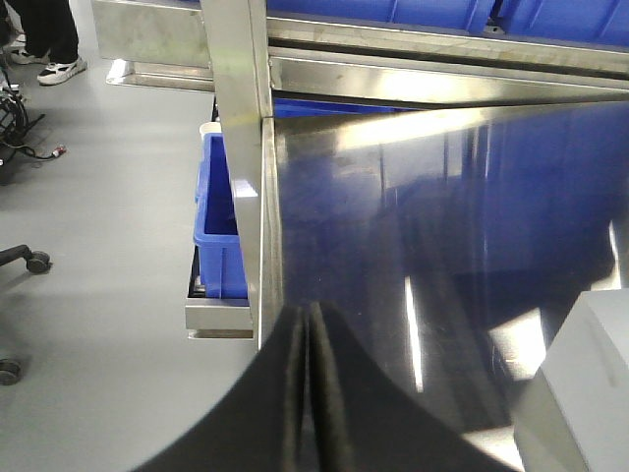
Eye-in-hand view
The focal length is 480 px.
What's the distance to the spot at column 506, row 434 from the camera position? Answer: 29.7 cm.
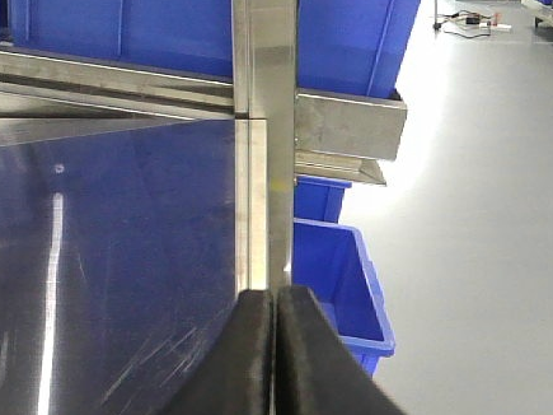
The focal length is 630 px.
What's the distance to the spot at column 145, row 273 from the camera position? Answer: 41.1 cm.
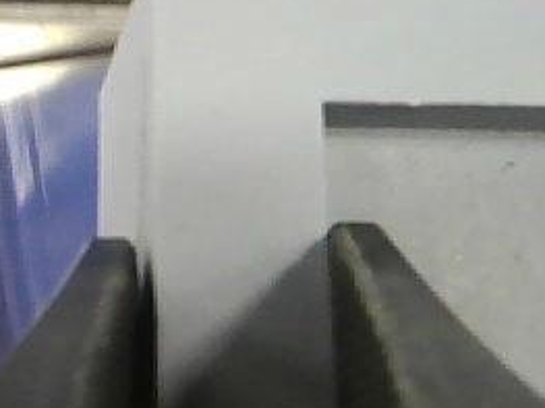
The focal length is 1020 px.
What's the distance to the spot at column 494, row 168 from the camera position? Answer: 13.3 cm.
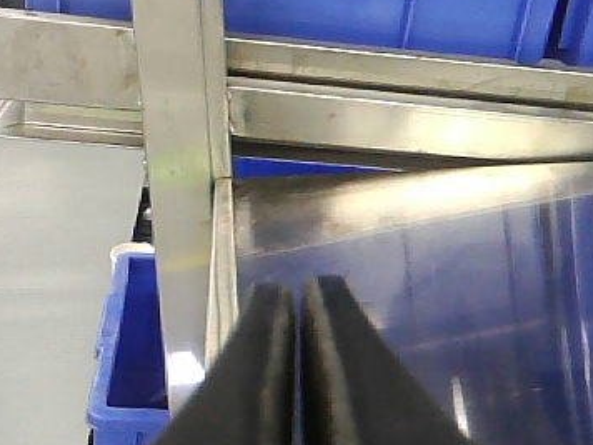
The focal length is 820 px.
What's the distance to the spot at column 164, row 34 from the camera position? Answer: 58.0 cm.
